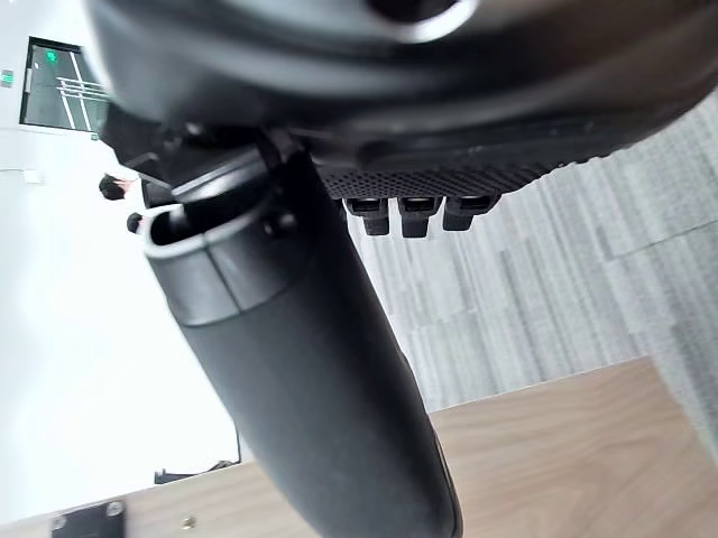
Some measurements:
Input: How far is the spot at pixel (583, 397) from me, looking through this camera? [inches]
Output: 14.9 in
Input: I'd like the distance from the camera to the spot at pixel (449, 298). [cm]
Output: 107.6 cm
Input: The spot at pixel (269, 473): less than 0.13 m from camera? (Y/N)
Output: Y
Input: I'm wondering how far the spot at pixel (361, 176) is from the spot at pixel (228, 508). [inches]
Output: 9.5 in
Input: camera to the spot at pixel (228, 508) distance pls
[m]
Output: 0.216 m
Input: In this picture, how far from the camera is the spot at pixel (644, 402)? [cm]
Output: 41.4 cm
